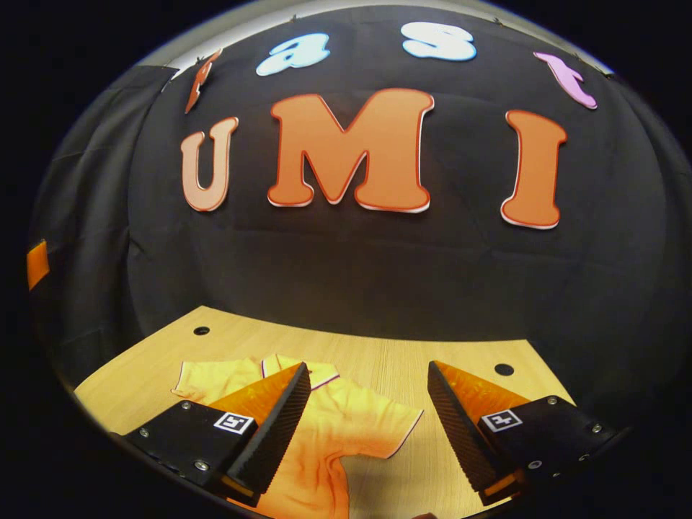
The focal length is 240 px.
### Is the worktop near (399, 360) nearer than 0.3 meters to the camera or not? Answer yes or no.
No

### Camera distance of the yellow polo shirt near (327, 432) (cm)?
25.4 centimeters from the camera.

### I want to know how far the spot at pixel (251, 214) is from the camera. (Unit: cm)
Looks like 52.9 centimeters.

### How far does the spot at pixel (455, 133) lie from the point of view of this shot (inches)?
The depth is 13.6 inches.

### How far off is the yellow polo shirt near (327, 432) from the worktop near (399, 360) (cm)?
Estimated: 25.1 centimeters.

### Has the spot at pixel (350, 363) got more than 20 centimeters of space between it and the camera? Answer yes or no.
Yes

